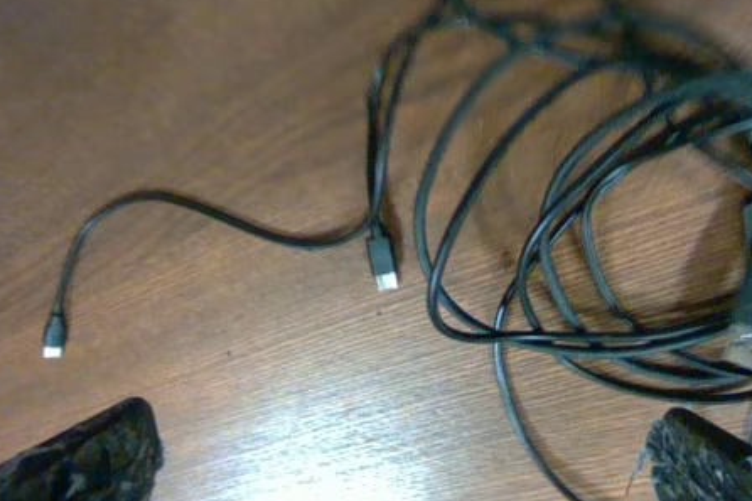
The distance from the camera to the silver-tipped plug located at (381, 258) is 9 inches.
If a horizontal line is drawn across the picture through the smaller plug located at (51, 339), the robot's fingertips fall below it.
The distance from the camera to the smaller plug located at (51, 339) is 12 inches.
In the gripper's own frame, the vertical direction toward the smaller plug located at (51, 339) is down.
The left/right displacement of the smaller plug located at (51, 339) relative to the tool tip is 8 inches to the left.
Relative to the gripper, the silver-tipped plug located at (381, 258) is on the left.
